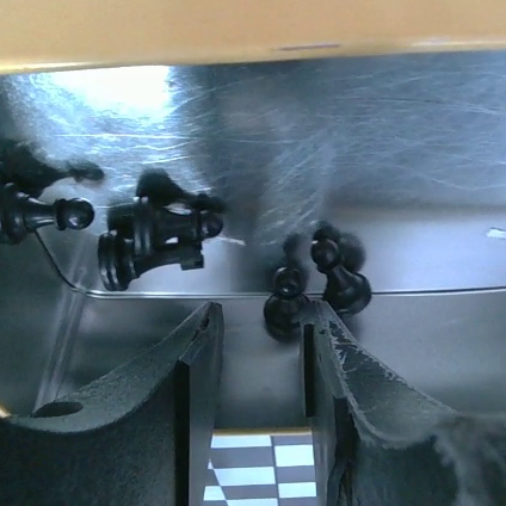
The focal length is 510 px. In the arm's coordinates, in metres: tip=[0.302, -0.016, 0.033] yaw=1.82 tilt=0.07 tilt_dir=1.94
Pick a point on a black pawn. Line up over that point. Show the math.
Black pawn: pixel (18, 214)
Spot straight below the gripper: (266, 261)
Gap right in the image ~ -0.059 m
Gap up in the image ~ 0.036 m
Image right, in the arm's axes = (cos(yaw), sin(yaw)) = (cos(1.82), sin(1.82)) = (-0.247, 0.969)
Image up, in the arm's axes = (-sin(yaw), cos(yaw)) = (-0.969, -0.247)
Move = gap right * image right + gap up * image up = -0.059 * (-0.247, 0.969) + 0.036 * (-0.969, -0.247) = (-0.020, -0.066) m
Goal = tip + move = (0.302, -0.016) + (-0.020, -0.066) = (0.282, -0.082) m
Length of the move = sqrt((-0.020)**2 + (-0.066)**2) = 0.069 m
Already lined up (within 0.02 m)? 0.069 >= 0.02, so no
